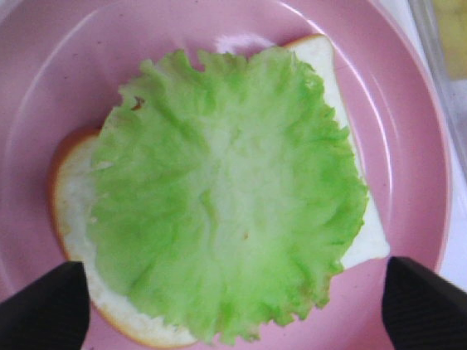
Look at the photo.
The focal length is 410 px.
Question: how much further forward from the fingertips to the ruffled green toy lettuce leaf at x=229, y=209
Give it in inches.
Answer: 1.8 inches

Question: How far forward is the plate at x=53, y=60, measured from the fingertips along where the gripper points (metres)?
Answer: 0.055 metres

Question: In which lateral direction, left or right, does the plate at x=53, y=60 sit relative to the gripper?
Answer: left

